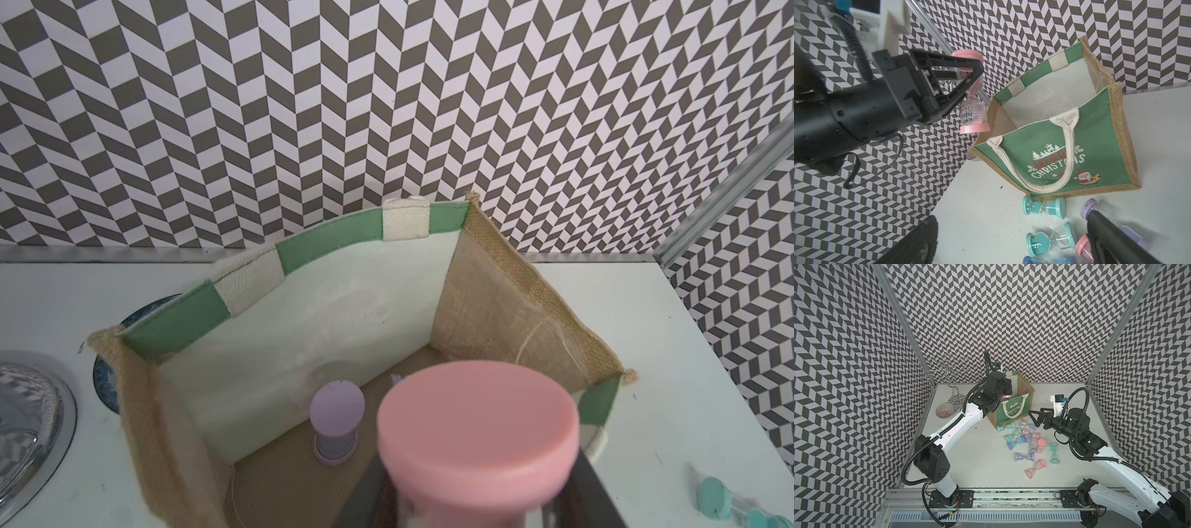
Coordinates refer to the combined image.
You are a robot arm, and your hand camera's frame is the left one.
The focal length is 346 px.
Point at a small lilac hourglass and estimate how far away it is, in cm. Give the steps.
Location: (336, 423)
Endpoints: (310, 423), (359, 423)
Apparent size = 359 − 310 = 49 px
Real size ≈ 3.9 cm
Distance = focal length × real size / apparent size = 346 × 3.9 / 49 = 27.5 cm
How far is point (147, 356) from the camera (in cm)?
18.3
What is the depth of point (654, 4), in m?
0.368
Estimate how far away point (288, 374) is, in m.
0.302
